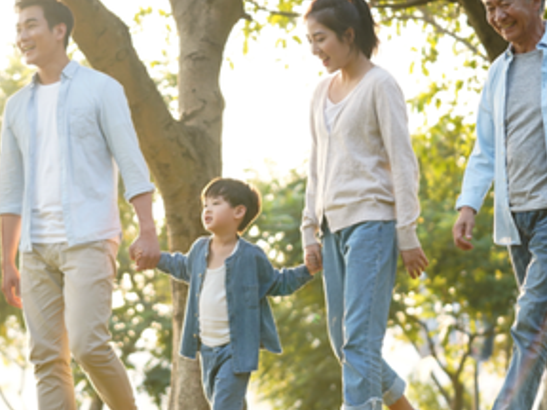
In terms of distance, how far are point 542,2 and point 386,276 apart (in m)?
1.60

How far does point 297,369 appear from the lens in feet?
72.8

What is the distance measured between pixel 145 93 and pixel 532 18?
3.79 meters

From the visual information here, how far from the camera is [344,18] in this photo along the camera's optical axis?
5.94m

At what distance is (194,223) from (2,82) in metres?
13.2

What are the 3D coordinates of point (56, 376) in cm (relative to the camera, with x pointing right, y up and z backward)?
(-115, -92, -591)

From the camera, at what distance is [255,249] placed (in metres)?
6.48

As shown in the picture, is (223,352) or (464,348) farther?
(464,348)

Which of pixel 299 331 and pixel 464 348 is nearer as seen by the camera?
pixel 299 331

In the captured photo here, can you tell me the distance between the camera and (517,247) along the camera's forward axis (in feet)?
19.5

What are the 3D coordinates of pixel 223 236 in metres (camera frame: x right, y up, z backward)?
(-0.29, -0.18, -6.59)

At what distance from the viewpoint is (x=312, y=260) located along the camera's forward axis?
625 centimetres

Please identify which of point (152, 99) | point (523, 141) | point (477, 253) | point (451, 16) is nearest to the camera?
point (523, 141)

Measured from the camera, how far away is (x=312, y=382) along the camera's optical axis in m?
22.1

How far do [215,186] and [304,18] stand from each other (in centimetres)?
121

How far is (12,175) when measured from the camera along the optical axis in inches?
242

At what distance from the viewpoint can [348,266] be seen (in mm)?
5821

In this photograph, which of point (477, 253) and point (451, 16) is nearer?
point (451, 16)

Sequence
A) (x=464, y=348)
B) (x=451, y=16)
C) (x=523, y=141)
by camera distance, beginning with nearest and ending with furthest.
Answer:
(x=523, y=141) < (x=451, y=16) < (x=464, y=348)

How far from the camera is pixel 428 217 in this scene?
69.8 feet

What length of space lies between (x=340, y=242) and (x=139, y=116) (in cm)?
329

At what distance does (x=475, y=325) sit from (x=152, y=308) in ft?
23.4

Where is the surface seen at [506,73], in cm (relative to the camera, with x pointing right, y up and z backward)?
(119, 68, -596)
